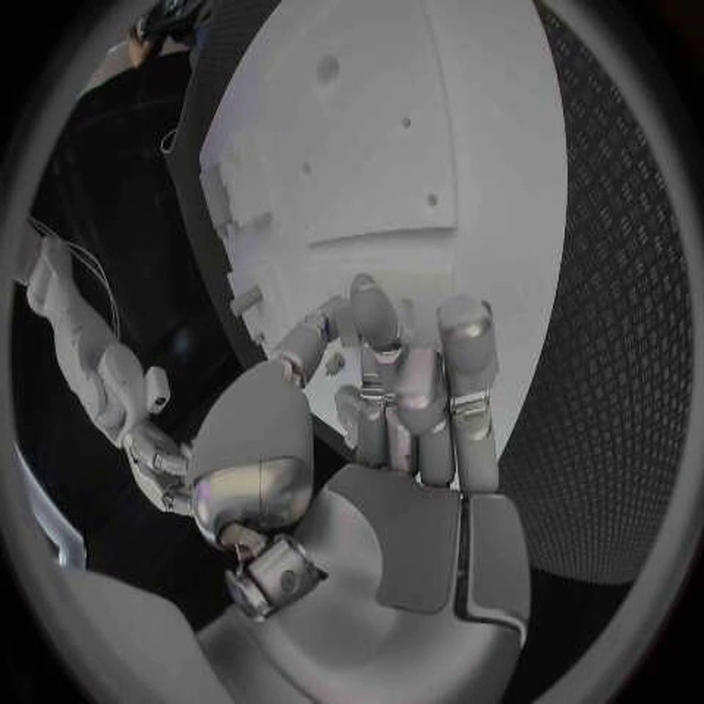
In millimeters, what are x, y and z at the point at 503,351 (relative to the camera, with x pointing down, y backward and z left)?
(0, -93, -84)

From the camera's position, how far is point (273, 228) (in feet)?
0.54

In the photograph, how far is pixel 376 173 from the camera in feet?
0.28

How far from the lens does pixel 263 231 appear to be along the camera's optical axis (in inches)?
6.92

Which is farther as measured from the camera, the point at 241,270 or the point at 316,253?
the point at 241,270

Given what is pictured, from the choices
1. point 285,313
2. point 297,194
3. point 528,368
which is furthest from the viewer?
point 285,313

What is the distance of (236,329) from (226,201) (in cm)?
34.9

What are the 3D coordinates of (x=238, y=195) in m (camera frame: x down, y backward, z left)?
(-0.118, -0.145, 0.110)

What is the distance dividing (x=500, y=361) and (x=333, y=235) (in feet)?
0.39

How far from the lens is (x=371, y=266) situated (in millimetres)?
116

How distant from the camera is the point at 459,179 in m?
0.07

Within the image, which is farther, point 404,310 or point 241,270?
point 241,270

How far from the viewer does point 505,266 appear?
75 mm

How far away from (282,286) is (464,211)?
176 millimetres

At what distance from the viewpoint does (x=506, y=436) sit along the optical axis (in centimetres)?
11.4

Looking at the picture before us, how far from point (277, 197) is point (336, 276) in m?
0.08

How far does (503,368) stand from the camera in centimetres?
9.7

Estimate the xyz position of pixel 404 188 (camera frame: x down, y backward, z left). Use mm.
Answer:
(-63, -81, -23)

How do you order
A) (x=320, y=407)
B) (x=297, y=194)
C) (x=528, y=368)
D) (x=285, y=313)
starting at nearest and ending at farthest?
(x=528, y=368) < (x=297, y=194) < (x=285, y=313) < (x=320, y=407)

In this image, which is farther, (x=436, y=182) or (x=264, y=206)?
(x=264, y=206)

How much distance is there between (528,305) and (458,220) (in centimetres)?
4.9

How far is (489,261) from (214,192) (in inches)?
10.19

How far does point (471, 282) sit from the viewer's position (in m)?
0.09
